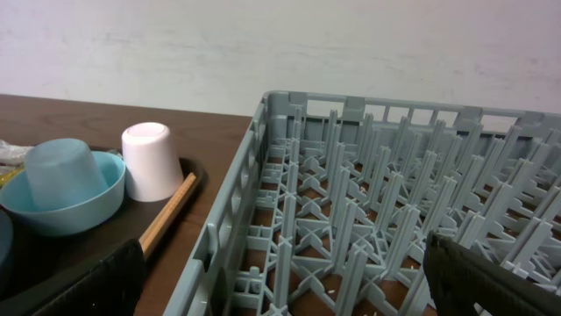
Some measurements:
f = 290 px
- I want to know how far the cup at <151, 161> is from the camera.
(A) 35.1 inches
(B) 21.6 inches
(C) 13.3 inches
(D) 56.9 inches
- C
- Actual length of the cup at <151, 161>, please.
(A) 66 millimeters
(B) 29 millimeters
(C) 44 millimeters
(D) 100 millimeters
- D
